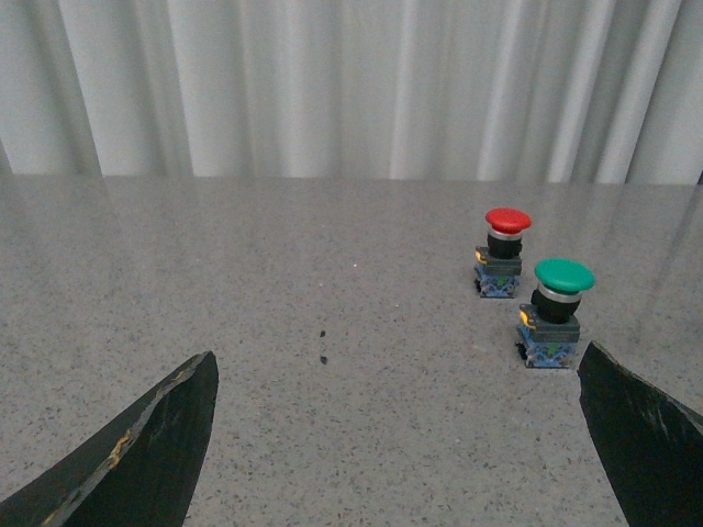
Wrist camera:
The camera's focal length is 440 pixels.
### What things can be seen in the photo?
A red button and a green button on small bases, a speckled grey tabletop, a pale curtain and two dark gripper fingers.

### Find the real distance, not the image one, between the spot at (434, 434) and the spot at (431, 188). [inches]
about 18.3 inches

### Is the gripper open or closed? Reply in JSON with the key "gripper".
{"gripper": "open"}

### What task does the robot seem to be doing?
Reaching for or pressing a button

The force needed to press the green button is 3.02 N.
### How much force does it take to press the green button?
3.02 N

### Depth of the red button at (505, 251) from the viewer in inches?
about 15.0 inches

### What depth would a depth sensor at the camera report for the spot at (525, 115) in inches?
about 26.2 inches

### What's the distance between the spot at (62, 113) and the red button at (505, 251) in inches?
about 28.3 inches

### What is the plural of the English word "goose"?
Geese

